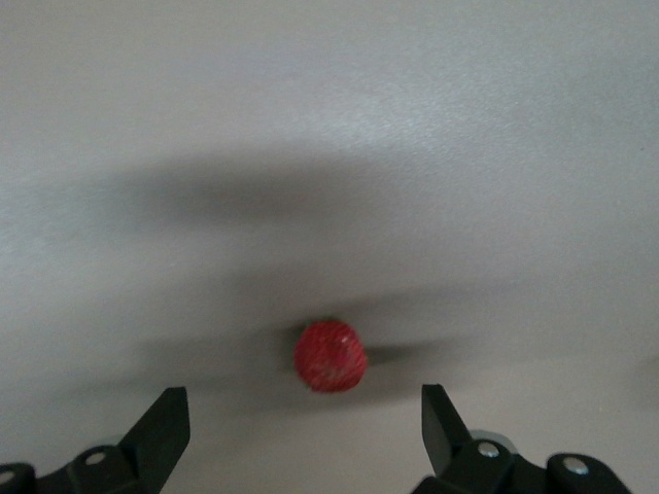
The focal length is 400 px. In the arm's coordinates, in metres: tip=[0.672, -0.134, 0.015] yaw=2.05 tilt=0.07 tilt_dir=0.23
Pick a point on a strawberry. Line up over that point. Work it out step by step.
Strawberry: at (330, 357)
Spot straight below the gripper: (307, 384)
Gap right in the picture ≈ 0.010 m
Gap up in the picture ≈ 0.013 m
Picture right, in the arm's axes = (cos(yaw), sin(yaw)) = (cos(2.05), sin(2.05)) = (-0.461, 0.887)
Picture up, in the arm's axes = (-sin(yaw), cos(yaw)) = (-0.887, -0.461)
Move = gap right × picture right + gap up × picture up = 0.010 × (-0.461, 0.887) + 0.013 × (-0.887, -0.461) = (-0.016, 0.003) m
Target = tip + move = (0.672, -0.134) + (-0.016, 0.003) = (0.656, -0.131) m
Distance to move = √((-0.016)² + 0.003²) = 0.016 m
Already lined up (within 0.02 m)? 0.016 < 0.02, so yes
